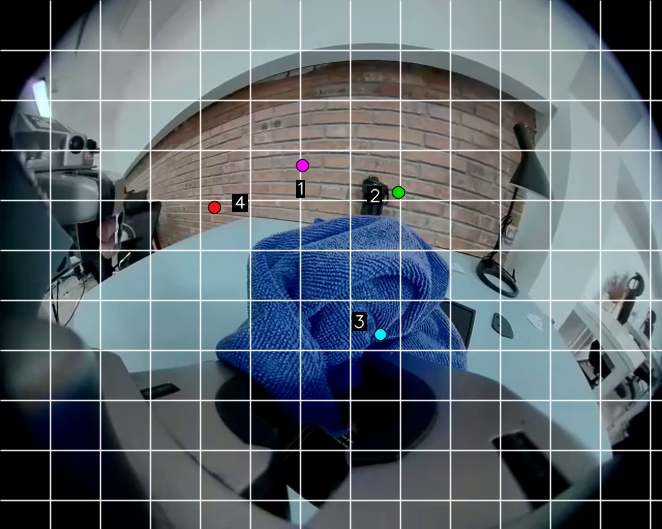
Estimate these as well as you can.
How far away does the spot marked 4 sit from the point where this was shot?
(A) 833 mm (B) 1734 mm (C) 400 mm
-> (A)
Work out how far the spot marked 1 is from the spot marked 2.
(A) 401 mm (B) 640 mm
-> (A)
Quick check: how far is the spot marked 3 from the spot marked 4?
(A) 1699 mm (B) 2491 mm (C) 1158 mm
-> (C)
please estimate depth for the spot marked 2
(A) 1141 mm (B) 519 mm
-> (B)
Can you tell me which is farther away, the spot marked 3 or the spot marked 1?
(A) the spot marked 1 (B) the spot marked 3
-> (A)
